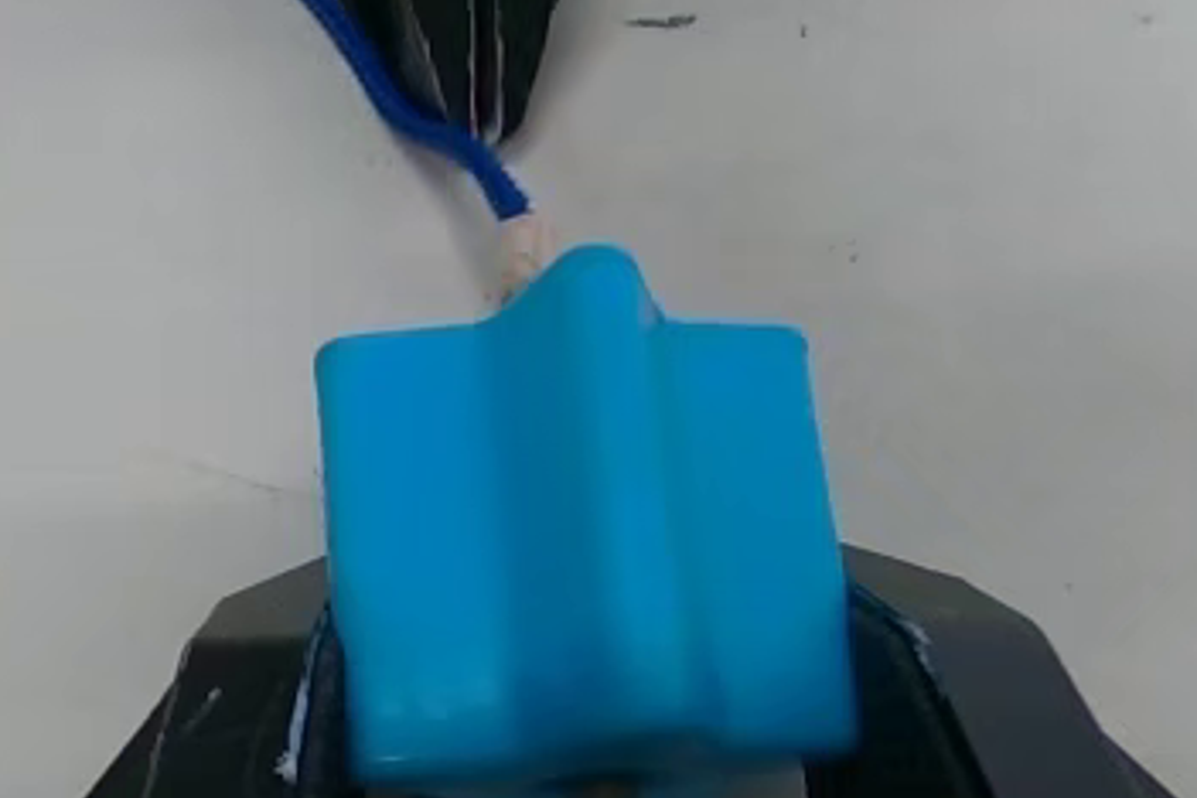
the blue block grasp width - 0.031 meters
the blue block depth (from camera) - 0.075 meters
